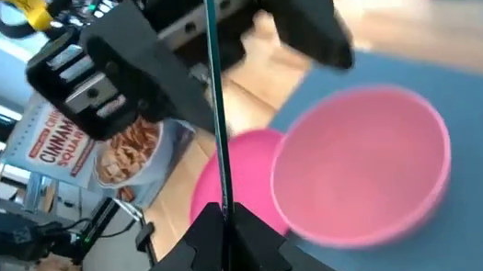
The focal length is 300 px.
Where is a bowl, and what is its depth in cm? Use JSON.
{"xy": [361, 168], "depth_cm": 30.6}
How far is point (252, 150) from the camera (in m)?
0.440
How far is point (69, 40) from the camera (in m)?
0.150
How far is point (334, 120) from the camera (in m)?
0.309
